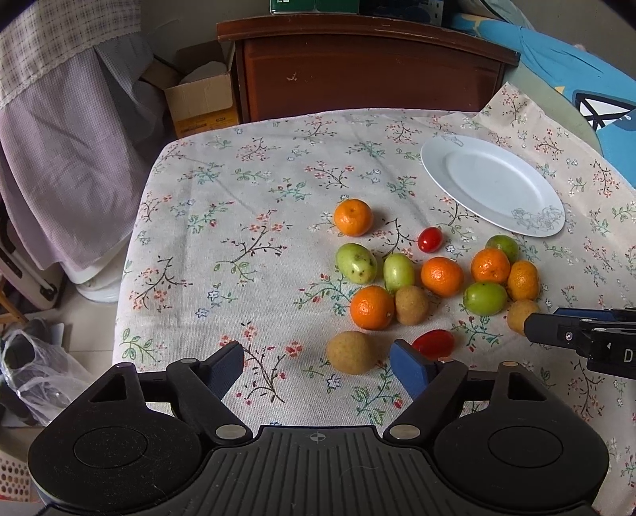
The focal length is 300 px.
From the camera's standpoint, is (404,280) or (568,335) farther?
(404,280)

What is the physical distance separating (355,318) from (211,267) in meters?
0.124

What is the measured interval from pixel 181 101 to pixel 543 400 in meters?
0.604

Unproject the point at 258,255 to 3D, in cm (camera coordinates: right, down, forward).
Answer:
(-5.0, -1.6, 24.1)

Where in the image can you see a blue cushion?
(588, 91)

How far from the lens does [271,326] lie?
199 mm

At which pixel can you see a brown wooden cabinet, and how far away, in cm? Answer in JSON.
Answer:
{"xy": [366, 72], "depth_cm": 36.3}

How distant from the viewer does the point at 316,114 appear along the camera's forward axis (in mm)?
402

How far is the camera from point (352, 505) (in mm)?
40

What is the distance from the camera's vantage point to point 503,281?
0.205 metres

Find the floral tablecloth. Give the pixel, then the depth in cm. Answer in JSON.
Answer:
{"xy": [239, 238], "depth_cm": 25.2}

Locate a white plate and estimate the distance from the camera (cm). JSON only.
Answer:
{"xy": [493, 187], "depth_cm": 31.0}

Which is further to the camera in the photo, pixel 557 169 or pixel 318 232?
pixel 557 169

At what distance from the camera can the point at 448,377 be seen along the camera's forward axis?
3.41 inches

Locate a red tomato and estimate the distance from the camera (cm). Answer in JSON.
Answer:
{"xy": [434, 343], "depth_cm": 17.6}

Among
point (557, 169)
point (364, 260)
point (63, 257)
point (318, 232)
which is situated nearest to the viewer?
point (364, 260)

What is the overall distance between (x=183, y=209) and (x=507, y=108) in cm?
52.5

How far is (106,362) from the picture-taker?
1.641 ft

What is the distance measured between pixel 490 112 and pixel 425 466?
22.52 inches

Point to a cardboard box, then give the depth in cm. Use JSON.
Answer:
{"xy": [203, 99], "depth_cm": 44.5}

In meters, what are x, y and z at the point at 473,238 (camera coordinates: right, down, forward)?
(0.150, -0.035, 0.259)

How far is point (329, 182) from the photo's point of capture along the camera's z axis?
30.5 centimetres

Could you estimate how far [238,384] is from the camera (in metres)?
0.173
